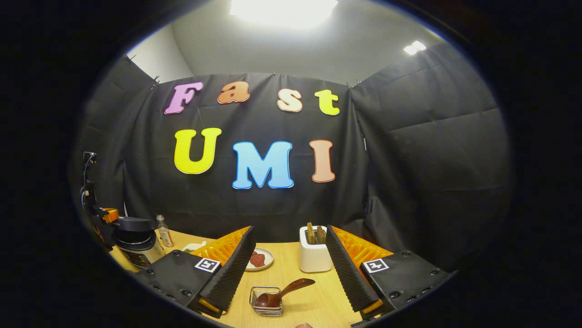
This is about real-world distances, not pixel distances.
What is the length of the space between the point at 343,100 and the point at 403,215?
107.8 centimetres

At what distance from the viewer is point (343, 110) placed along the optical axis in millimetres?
1046

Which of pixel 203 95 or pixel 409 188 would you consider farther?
pixel 203 95

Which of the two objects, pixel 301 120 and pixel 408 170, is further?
pixel 301 120

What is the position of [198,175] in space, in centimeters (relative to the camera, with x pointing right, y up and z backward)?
(-57.0, -5.9, -75.4)

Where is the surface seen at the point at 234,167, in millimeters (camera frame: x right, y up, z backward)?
(-338, -2, -820)

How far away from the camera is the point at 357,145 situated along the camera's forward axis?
3.171ft

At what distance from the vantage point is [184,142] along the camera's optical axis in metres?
0.739

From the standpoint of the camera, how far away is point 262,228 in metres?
0.786

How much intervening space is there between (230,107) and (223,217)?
81.8 cm

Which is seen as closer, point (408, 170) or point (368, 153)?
point (408, 170)

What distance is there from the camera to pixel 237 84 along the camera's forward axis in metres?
0.911

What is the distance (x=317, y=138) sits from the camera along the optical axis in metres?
0.954

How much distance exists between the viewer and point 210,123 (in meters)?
0.823

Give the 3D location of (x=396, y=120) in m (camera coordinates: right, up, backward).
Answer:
(0.654, 0.328, -0.699)

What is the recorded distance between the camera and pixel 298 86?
40.65 inches

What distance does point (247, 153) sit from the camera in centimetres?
83.1

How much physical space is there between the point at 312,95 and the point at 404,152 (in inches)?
32.45

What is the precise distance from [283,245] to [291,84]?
127.1cm

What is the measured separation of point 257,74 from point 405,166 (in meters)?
1.354

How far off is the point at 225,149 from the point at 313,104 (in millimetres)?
730
